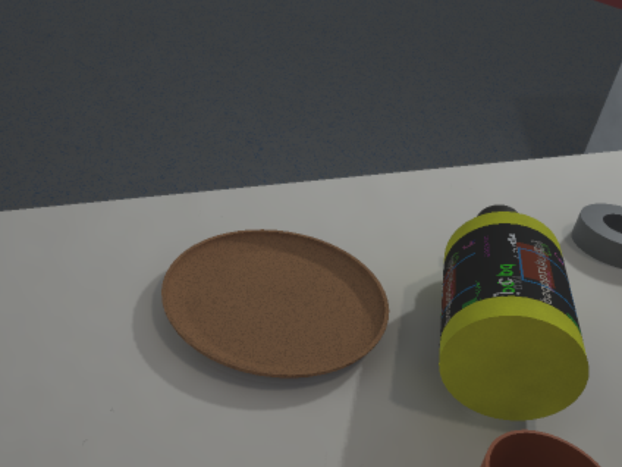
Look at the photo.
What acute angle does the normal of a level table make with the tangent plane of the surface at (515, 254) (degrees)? 82 degrees.
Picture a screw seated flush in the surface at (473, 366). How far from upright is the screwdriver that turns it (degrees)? 90 degrees.
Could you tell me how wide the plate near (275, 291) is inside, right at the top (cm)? 13 centimetres.
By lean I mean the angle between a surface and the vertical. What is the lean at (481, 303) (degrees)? 51 degrees.
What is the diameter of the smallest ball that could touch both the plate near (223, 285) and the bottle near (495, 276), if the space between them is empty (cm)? 3 centimetres.
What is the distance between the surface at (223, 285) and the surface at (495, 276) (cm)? 16 centimetres.
